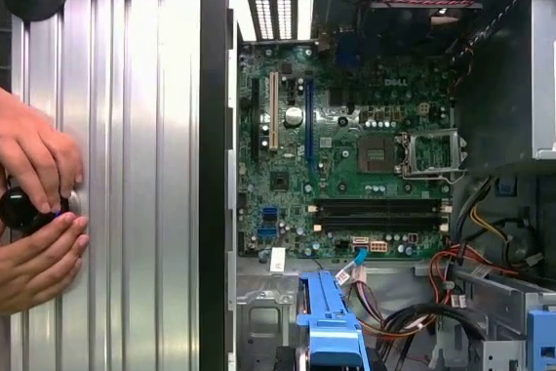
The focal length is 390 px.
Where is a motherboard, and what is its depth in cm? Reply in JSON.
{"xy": [350, 153], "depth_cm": 44.5}
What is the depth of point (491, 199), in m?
0.46
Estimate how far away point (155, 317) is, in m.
0.46
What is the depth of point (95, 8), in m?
0.45
